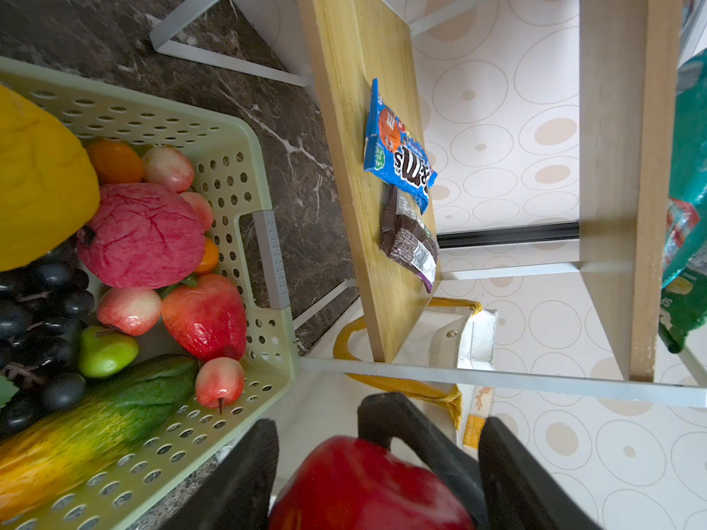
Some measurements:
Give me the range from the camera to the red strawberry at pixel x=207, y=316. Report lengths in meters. It's roughly 0.237 meters from the lens.
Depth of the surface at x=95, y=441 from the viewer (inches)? Roughly 7.2 inches.
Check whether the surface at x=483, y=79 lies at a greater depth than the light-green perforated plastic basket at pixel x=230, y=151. Yes
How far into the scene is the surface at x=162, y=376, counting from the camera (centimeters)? 21.5 centimeters, roughly.
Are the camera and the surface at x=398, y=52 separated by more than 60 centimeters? No
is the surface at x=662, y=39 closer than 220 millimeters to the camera Yes
